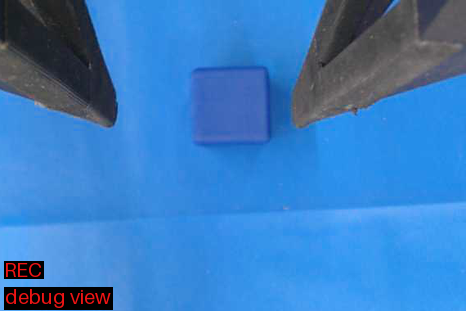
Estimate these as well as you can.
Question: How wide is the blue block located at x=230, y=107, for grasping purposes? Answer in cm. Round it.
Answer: ~4 cm

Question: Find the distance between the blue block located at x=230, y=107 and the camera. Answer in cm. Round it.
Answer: ~27 cm

